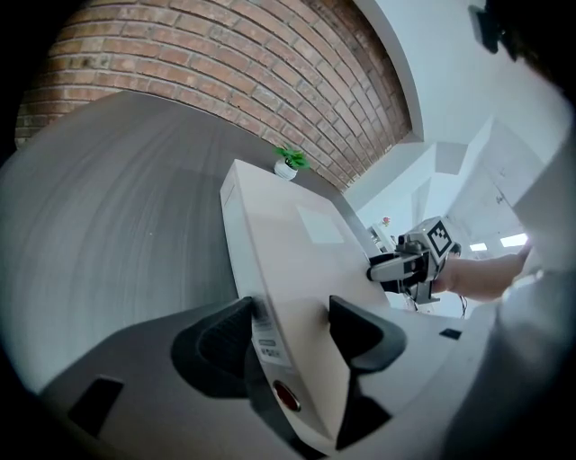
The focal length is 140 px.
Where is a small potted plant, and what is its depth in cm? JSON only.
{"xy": [292, 160], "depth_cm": 31.0}
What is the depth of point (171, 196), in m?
0.129
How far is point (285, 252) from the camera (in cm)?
10.3
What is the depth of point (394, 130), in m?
0.593
